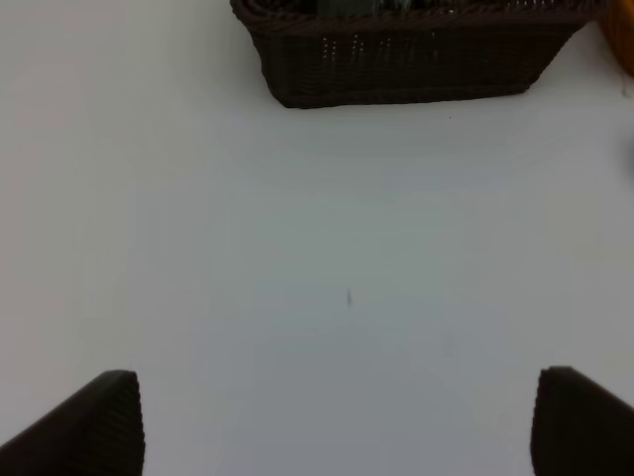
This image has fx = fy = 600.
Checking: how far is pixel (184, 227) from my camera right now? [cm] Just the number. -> 45.4
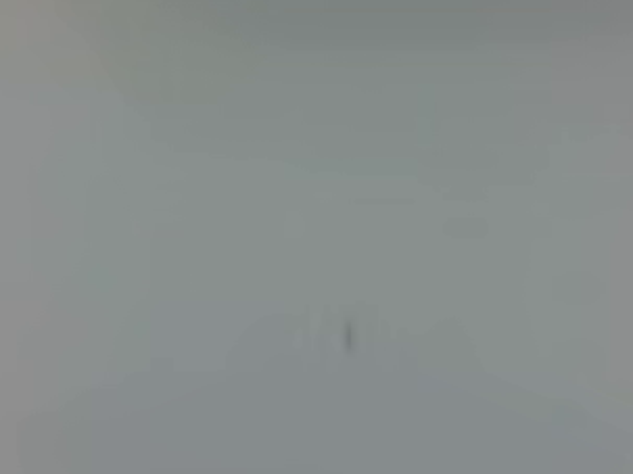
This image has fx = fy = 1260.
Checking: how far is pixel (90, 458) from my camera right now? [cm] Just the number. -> 39.8
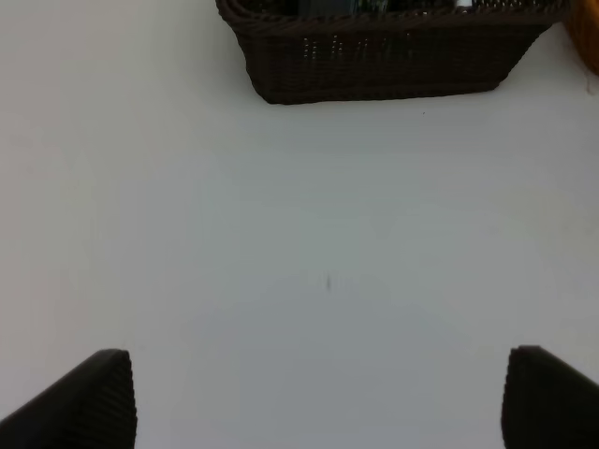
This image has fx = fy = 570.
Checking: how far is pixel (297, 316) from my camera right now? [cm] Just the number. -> 41.1
